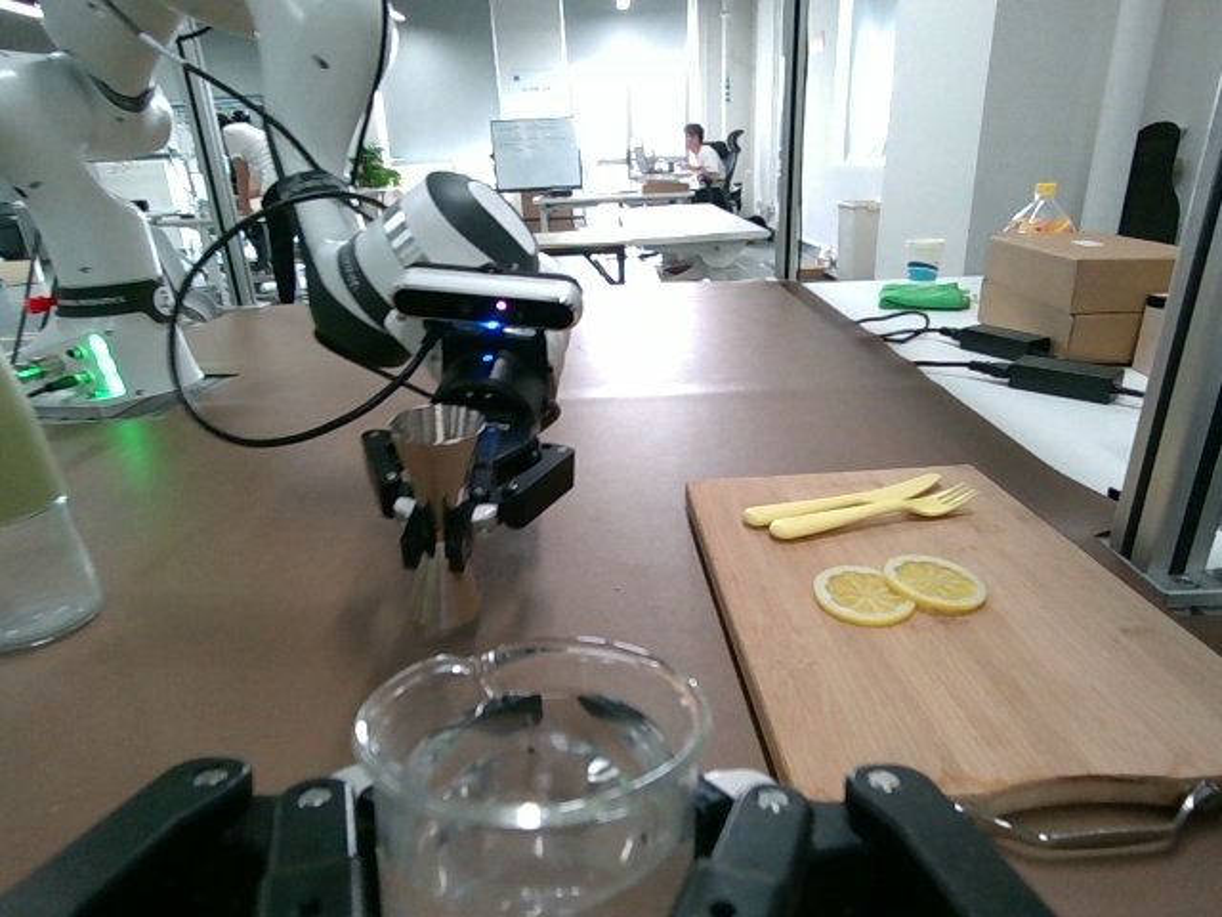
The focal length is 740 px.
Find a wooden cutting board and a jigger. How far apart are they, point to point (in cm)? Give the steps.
Wooden cutting board: pixel (1066, 679), depth ≈ 36.5 cm
Jigger: pixel (434, 438), depth ≈ 36.9 cm
Gap across the image ≈ 33.7 cm
Depth gap = 36.9 - 36.5 = 0.4 cm
Distance = √(gap across the image² + depth gap²) = √(33.7² + 0.4²) = 33.7 cm
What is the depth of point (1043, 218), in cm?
119.6
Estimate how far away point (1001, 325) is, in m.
1.102
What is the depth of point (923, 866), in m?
0.094
